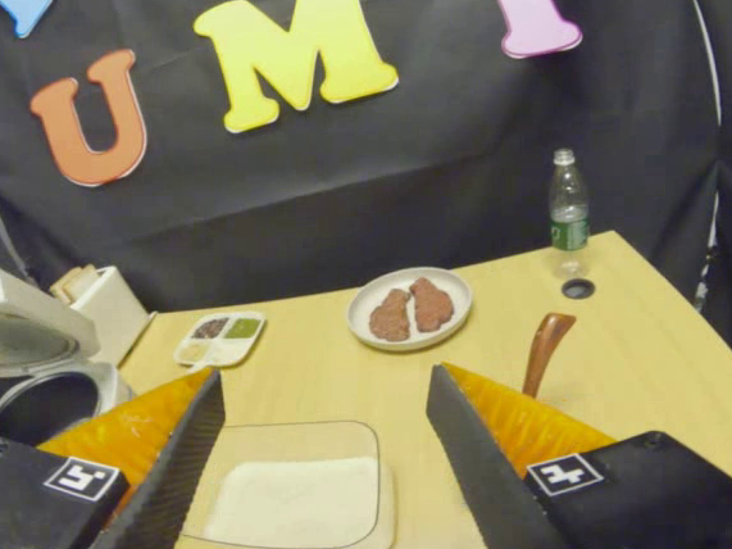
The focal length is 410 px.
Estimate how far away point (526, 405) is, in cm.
10.3
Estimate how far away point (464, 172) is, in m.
0.75
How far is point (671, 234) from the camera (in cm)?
69.3
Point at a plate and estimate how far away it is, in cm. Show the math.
Position in the image: (399, 278)
Edges: (347, 322), (470, 297)
Span in pixels = sqrt((470 - 347)**2 + (322 - 297)**2) = 126 px
Actual span ~ 19.8 cm
Depth = focal length * actual span / span in pixels = 410 * 19.8 / 126 = 64.4 cm
